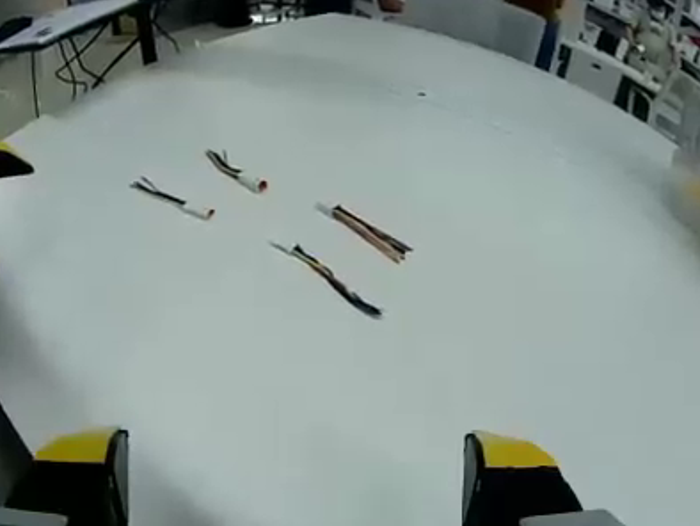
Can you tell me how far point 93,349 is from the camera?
0.606 feet

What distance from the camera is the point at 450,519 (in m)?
0.15

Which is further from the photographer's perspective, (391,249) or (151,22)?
(151,22)

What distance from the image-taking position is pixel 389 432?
18.1 cm

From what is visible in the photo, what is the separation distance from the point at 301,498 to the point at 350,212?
0.695 feet

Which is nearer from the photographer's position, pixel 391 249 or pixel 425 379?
pixel 425 379

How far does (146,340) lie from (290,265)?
0.351 feet

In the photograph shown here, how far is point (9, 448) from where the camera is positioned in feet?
0.42

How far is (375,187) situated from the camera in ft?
1.07

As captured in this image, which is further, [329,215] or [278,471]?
[329,215]

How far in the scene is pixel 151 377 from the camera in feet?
0.59

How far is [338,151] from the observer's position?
36.4cm

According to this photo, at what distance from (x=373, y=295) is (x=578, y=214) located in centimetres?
26.8

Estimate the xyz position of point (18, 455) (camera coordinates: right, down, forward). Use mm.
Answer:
(-183, 112, 128)

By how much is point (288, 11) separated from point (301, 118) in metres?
5.15

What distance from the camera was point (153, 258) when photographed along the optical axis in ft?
0.79

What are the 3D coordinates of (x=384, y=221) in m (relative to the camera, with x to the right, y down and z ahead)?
(0.028, -0.033, 0.296)

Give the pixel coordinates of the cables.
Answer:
(182,205)
